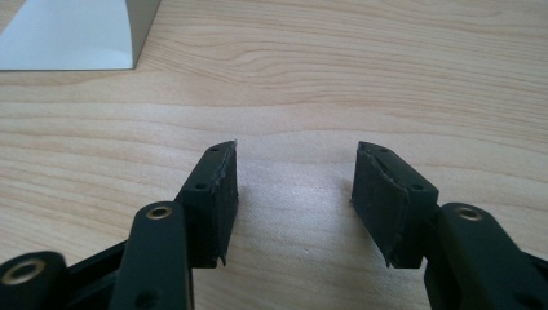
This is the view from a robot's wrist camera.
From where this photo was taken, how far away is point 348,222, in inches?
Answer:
4.2
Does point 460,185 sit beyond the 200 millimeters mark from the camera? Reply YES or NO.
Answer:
NO
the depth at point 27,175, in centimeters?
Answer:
11.8
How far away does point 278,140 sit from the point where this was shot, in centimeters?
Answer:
12.4
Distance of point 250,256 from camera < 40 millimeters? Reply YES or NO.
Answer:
NO
